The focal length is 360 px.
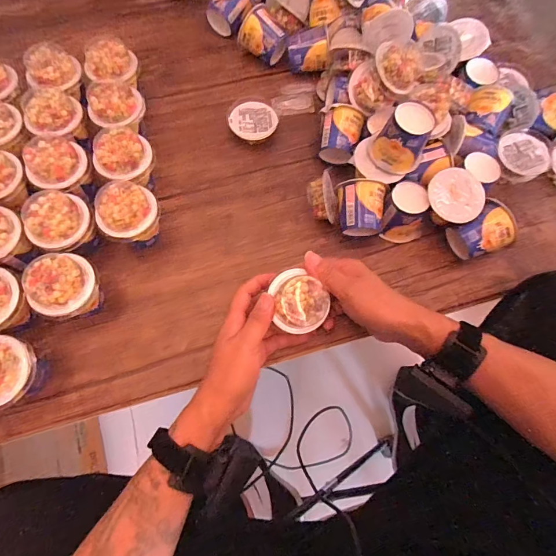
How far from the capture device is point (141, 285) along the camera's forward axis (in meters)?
0.453

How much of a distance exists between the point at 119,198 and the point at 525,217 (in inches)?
21.31

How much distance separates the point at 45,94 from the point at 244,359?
1.370ft

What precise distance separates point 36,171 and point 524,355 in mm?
554

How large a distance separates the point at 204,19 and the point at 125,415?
2.589ft

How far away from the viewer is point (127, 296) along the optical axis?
1.464ft

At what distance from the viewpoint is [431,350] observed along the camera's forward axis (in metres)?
0.358

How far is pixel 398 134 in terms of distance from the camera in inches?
15.85

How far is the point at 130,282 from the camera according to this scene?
1.482 ft

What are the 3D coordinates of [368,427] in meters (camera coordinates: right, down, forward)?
(0.203, 0.335, 0.798)

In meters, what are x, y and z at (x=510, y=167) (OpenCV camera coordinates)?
(0.309, -0.147, 0.474)

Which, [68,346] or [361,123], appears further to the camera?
[361,123]

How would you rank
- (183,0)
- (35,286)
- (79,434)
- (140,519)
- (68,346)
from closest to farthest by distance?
(140,519) < (35,286) < (68,346) < (183,0) < (79,434)

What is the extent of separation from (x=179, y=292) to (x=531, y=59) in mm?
722

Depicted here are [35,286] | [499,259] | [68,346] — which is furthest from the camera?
[499,259]

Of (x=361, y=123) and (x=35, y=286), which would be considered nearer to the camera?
(x=35, y=286)

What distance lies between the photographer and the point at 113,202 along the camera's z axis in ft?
1.318

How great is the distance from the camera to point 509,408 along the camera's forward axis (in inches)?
13.10

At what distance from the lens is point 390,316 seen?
1.171 feet

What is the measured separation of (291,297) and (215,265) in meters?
0.150

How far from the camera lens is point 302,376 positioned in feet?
2.742

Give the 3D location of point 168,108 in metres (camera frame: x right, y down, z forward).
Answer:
(-0.166, -0.256, 0.538)

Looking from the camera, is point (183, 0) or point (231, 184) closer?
point (231, 184)
